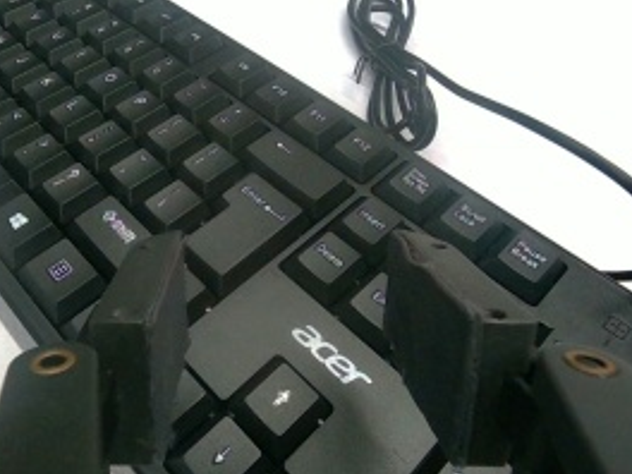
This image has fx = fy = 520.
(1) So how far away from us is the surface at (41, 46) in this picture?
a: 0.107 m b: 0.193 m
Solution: b
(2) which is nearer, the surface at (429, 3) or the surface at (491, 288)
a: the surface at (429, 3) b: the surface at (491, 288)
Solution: b
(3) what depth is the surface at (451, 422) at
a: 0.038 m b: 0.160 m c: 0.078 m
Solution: c
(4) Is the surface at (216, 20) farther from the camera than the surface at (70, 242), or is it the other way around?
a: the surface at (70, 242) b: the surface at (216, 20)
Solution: b
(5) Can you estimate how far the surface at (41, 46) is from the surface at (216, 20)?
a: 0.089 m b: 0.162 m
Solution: a
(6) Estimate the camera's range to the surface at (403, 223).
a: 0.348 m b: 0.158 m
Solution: b
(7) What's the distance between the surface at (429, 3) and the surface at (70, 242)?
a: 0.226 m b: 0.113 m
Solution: a
